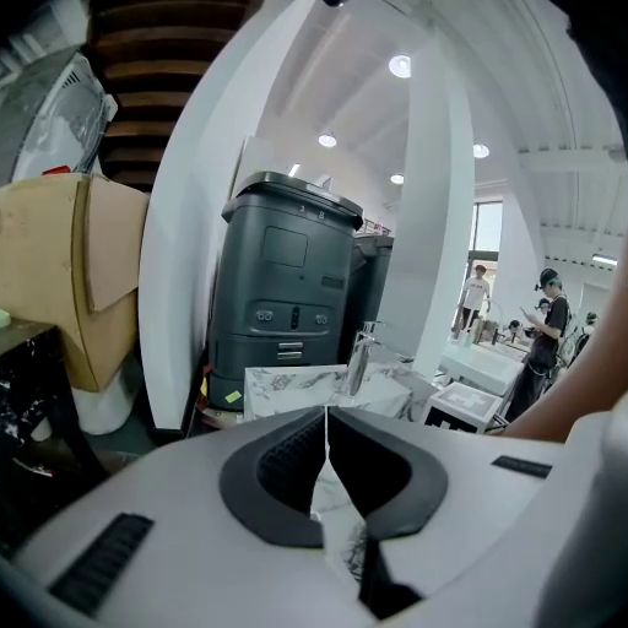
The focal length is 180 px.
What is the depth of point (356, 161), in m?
3.90
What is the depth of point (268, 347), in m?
0.67
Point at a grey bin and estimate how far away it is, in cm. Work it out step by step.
Location: (280, 299)
Endpoints: (216, 284), (344, 309)
Size in pixels = √((344 − 216)² + (309 − 284)²) = 130 px
Physical size ≈ 51.9 cm
Depth = focal length × physical size ÷ size in pixels = 180 × 51.9 ÷ 130 = 71.9 cm
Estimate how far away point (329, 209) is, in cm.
64.4
